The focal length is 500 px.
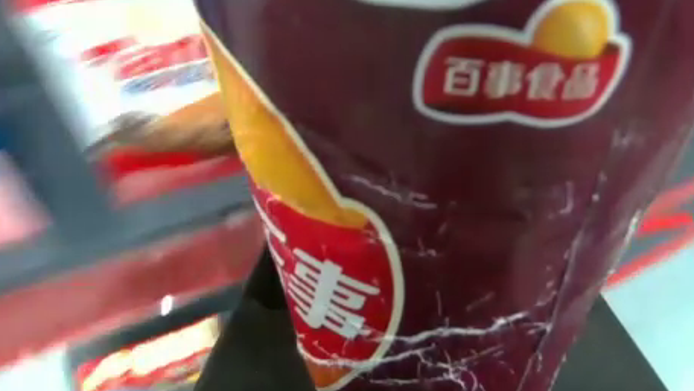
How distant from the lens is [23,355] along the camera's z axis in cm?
26.3

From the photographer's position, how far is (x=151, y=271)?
0.892 feet

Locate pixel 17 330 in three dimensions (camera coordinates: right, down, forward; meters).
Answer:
(-0.164, 0.068, 0.253)

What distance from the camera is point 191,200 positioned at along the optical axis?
283 millimetres

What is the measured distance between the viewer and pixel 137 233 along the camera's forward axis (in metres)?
0.265

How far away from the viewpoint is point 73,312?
26.3 centimetres

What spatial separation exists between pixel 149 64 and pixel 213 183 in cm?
8.9

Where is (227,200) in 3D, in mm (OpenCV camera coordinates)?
(-68, 3, 289)

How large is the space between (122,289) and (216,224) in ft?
0.196

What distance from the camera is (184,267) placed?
0.281 m

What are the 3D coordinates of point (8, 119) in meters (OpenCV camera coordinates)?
(-0.137, -0.031, 0.204)

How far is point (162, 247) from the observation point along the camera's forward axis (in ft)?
0.880

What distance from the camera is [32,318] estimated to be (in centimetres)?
25.3

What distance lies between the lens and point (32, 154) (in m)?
0.221

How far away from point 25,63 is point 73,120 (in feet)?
0.102
